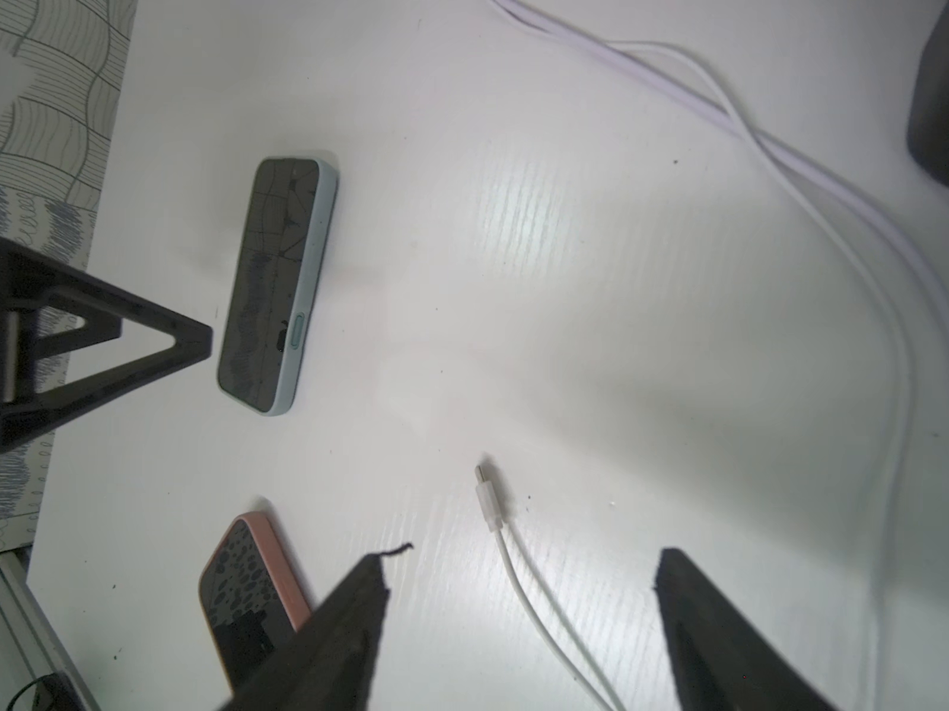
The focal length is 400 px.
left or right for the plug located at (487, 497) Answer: Left.
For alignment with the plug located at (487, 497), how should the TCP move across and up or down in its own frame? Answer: Left 1.4 centimeters / down 4.2 centimeters.
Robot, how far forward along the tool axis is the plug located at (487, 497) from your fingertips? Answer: 6.5 centimeters.
